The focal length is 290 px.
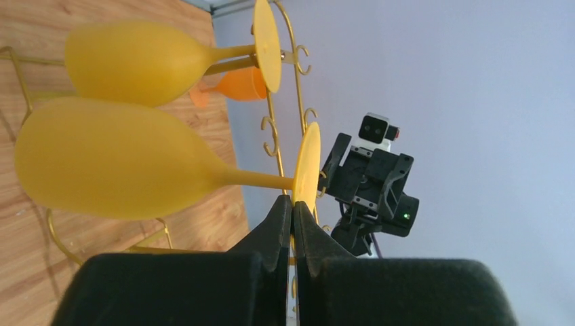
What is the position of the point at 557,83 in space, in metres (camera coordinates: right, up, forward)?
(0.576, 0.180, 0.630)

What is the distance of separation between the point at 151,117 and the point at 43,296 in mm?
355

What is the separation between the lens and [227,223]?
0.775 metres

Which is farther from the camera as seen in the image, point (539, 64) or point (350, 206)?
point (539, 64)

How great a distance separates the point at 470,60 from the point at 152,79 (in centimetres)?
70.1

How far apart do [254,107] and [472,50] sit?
570 millimetres

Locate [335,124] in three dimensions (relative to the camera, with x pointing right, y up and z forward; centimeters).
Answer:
(11.8, 11.3, 80.4)

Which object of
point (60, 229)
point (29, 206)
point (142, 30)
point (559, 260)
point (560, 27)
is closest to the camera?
point (142, 30)

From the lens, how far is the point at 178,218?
1.979 ft

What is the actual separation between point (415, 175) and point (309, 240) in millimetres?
748

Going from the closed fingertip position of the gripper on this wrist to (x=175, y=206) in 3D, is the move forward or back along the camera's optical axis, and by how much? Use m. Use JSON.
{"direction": "forward", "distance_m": 0.024}

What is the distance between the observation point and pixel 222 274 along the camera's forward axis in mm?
32

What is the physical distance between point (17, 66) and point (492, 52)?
855 millimetres

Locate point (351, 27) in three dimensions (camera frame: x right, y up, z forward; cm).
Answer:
(14.8, 34.9, 73.4)

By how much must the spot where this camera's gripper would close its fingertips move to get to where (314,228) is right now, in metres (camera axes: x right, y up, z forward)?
(0.008, -0.003, -0.049)

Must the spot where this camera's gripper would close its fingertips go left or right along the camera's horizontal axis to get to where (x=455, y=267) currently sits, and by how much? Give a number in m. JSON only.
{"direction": "right", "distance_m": 0.019}

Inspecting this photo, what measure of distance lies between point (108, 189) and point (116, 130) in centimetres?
3.4

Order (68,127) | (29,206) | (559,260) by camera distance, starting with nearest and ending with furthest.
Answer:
(68,127) → (29,206) → (559,260)

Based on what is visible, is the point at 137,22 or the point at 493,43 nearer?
the point at 137,22

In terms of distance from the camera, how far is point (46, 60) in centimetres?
38.3

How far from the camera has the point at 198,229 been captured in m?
0.661

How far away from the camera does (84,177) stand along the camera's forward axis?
16.3 cm

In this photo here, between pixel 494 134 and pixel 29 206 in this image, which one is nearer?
pixel 29 206

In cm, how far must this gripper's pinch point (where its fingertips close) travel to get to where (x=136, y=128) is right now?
10.1

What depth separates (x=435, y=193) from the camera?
2.497 ft

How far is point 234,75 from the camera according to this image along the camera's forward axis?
2.072ft

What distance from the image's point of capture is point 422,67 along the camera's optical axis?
706 mm
